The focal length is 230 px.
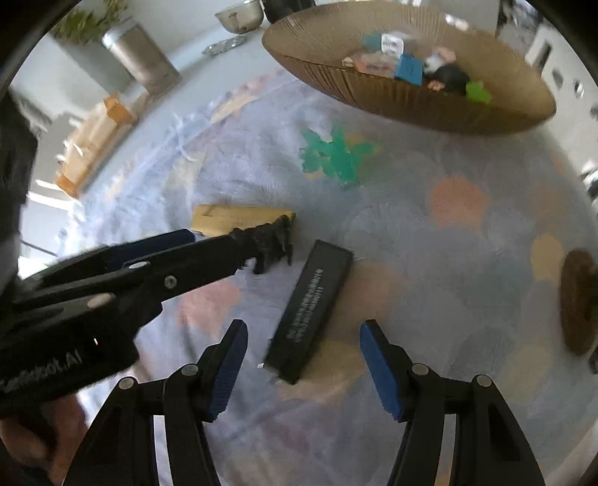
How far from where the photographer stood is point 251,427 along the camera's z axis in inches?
4.76

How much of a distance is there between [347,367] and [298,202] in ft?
0.355

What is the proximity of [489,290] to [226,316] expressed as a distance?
0.561 ft

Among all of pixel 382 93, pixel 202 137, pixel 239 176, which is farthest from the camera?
pixel 202 137

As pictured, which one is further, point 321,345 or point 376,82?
point 321,345

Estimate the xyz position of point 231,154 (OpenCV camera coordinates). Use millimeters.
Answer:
(-61, -95, 178)

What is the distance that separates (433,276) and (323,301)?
6.7cm

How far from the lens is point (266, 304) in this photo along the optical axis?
0.456ft

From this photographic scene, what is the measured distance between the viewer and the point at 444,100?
0.073 metres

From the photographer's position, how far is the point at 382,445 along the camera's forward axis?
101 mm

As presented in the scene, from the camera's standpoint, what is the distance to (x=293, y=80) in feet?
0.622

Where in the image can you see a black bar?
(310, 310)

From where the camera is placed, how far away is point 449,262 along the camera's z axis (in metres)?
0.119

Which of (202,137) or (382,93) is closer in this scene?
(382,93)

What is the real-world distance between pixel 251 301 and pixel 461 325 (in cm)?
13.0

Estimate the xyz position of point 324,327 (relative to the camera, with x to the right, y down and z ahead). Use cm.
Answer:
(1.3, 3.5, 12.8)

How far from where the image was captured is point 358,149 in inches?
5.26

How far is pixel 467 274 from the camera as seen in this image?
0.114 metres
